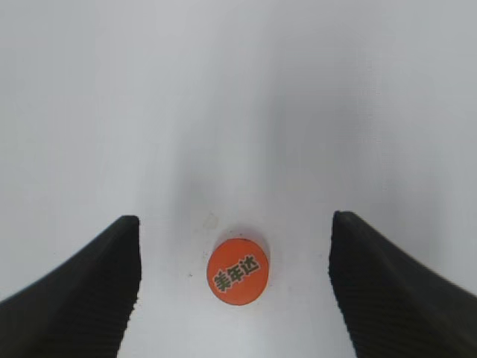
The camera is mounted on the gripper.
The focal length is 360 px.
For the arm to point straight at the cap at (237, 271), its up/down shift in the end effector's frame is 0.035 meters down.
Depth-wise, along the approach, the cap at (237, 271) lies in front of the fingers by 0.026 meters.
